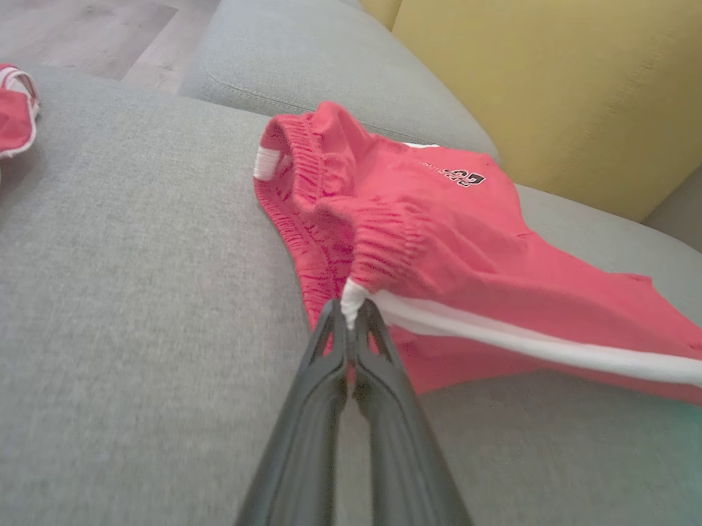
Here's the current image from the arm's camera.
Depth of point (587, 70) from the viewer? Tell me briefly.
About 59.4 centimeters.
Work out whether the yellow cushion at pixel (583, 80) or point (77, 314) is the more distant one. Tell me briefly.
The yellow cushion at pixel (583, 80) is more distant.
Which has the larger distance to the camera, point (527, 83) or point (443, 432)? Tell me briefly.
Farther: point (527, 83)
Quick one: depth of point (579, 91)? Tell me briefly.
Depth: 60.2 centimeters.
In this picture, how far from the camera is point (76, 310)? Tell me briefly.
Estimated at 14.6 centimeters.
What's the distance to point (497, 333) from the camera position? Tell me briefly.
About 14.4 centimeters from the camera.
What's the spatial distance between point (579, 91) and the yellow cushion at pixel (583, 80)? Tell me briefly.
Just about 1.8 centimeters.
